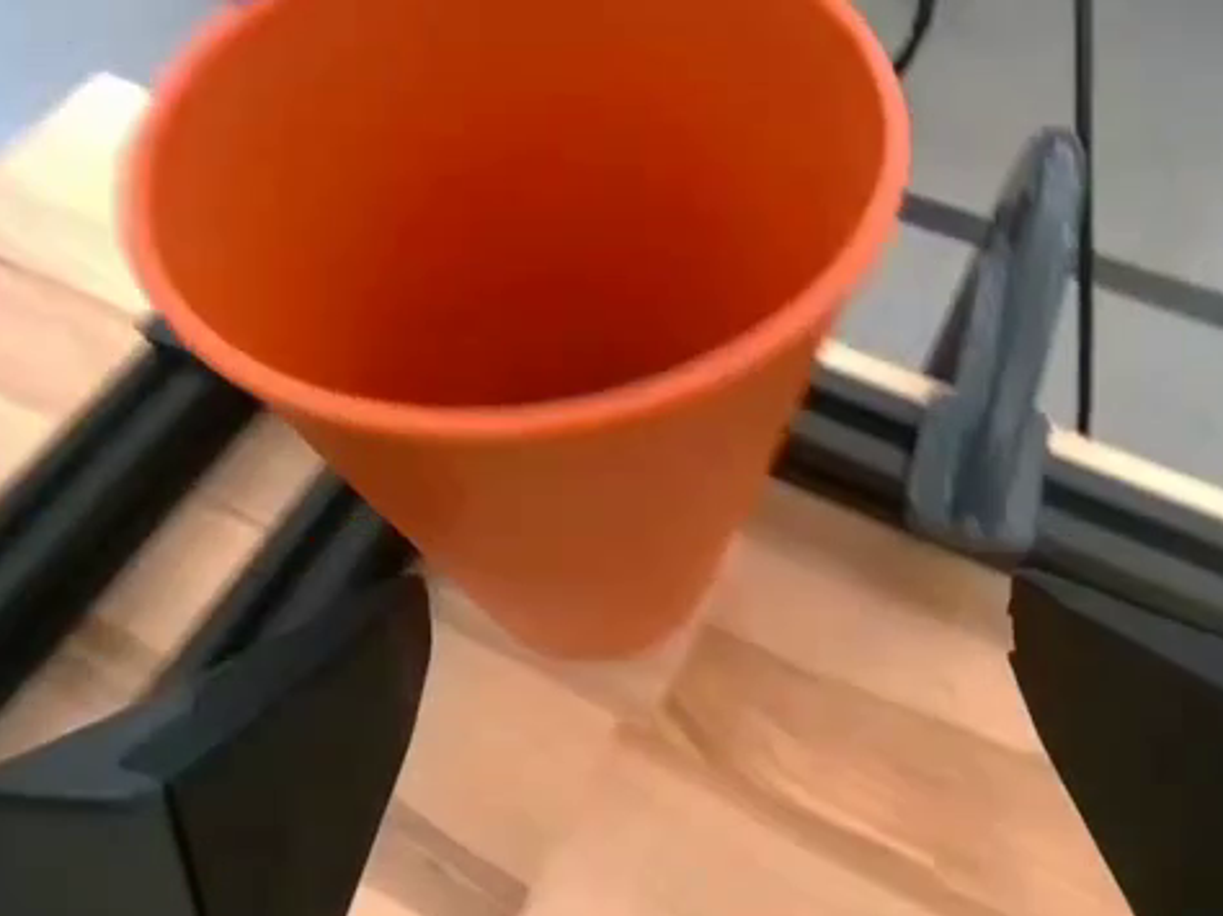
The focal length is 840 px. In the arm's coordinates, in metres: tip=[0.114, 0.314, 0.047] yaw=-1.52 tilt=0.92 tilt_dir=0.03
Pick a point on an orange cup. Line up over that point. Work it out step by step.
Orange cup: at (527, 308)
Spot straight below the gripper: (698, 739)
Error right in the picture ≈ -0.032 m
Error up in the picture ≈ 0.063 m
Picture right, in the arm's axes = (cos(yaw), sin(yaw)) = (cos(-1.52), sin(-1.52)) = (0.051, -0.999)
Picture up, in the arm's axes = (-sin(yaw), cos(yaw)) = (0.999, 0.051)
Move = error right · picture right + error up · picture up = -0.032 · (0.051, -0.999) + 0.063 · (0.999, 0.051) = (0.061, 0.035) m
New position = tip + move = (0.114, 0.314) + (0.061, 0.035) = (0.175, 0.349) m
Length of the move = √(0.061² + 0.035²) = 0.070 m
Lined up before the move (within 0.02 m)? 0.070 ≥ 0.02, so no
